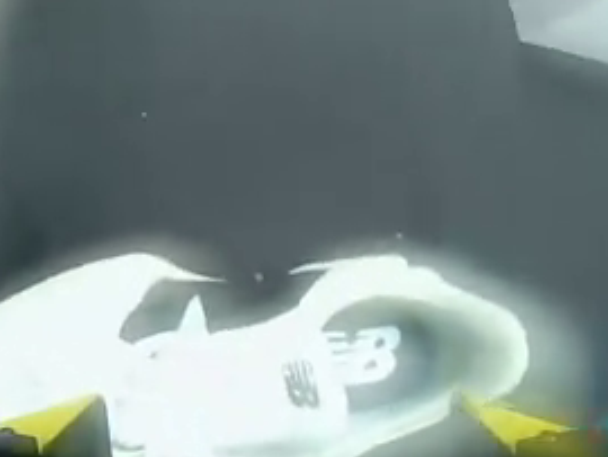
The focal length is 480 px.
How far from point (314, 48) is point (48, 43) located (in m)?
0.170

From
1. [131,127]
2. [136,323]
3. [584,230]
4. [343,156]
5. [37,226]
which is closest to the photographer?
[136,323]

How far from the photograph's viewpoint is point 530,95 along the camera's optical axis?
357mm

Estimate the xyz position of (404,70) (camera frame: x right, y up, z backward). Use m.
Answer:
(0.071, 0.111, -0.317)

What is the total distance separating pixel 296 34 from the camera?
0.963 feet

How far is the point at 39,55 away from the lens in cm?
24.1

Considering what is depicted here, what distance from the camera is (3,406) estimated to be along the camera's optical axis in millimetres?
167

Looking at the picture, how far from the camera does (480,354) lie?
20.3 cm

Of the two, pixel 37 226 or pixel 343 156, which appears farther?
pixel 343 156

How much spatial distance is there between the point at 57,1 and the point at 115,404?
0.790ft

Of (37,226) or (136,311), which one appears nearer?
(136,311)

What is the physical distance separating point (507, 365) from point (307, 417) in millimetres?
92

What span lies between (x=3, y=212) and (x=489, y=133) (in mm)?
335

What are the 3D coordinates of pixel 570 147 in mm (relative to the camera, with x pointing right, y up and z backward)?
(237, 72, -370)

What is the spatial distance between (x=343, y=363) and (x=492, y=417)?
158 mm

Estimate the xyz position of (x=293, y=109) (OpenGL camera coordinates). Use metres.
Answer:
(-0.006, 0.074, -0.289)

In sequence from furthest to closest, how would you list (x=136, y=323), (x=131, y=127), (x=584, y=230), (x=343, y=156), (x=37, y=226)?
(x=584, y=230)
(x=343, y=156)
(x=131, y=127)
(x=37, y=226)
(x=136, y=323)

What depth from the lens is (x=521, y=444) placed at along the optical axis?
0.248ft

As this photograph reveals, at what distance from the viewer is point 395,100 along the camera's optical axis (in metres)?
0.313

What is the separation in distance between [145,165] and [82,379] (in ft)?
0.429

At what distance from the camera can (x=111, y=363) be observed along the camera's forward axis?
0.571ft

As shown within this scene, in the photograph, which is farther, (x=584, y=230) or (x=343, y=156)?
(x=584, y=230)

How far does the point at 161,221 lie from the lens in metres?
0.259
